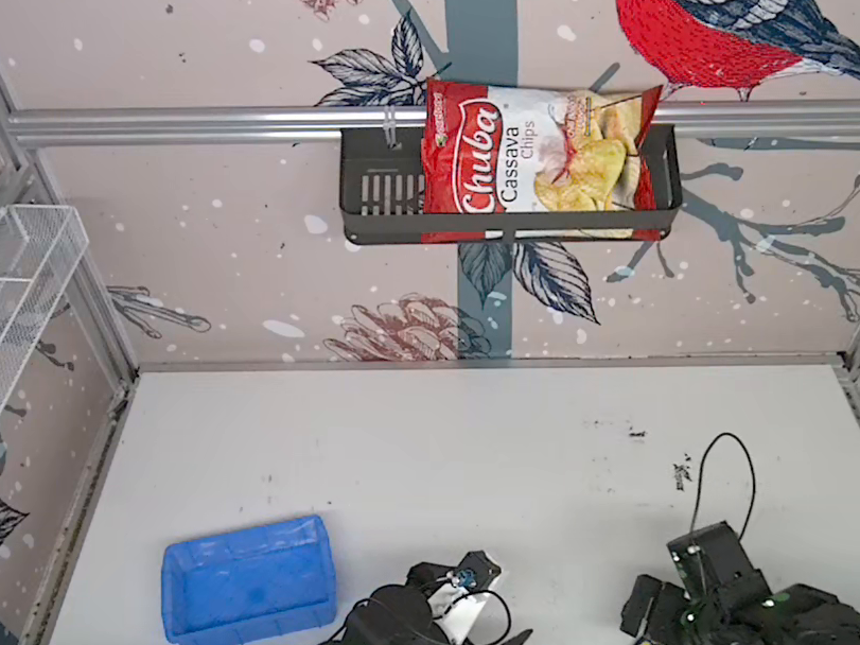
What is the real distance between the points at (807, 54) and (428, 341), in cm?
64.4
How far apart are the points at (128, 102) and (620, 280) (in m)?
0.717
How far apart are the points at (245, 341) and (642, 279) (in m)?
0.632
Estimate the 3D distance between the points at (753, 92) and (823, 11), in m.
0.107
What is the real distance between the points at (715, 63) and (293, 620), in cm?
83.9
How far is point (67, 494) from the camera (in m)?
1.139
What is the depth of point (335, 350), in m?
1.257
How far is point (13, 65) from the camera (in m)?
0.910
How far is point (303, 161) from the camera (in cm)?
102.1
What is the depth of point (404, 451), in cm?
110.5
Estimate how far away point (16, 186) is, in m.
0.954
